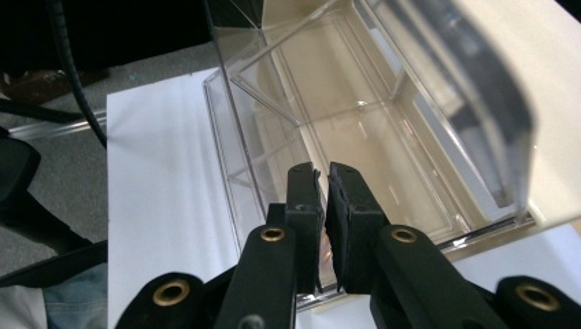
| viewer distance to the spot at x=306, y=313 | 29.9 centimetres |
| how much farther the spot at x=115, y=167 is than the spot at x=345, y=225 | 30.9 centimetres |
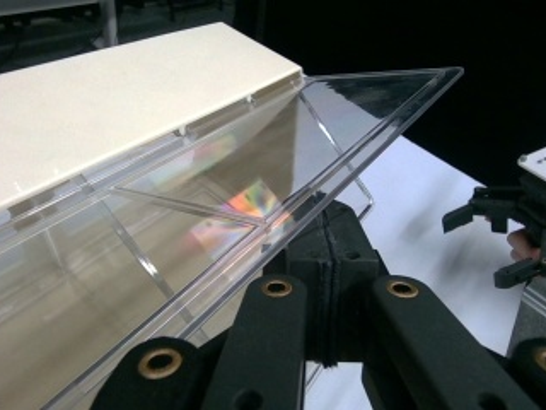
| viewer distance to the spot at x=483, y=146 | 102.6 centimetres |
